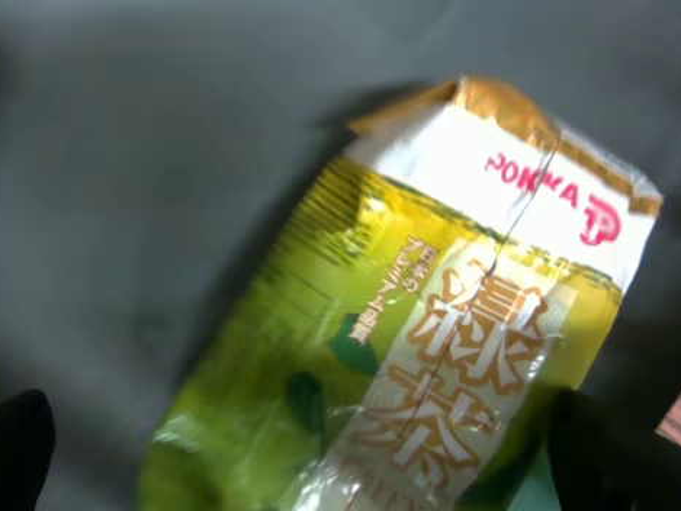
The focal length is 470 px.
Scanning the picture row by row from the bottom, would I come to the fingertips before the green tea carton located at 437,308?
Yes
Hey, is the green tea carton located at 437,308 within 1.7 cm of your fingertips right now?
No
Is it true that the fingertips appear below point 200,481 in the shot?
No
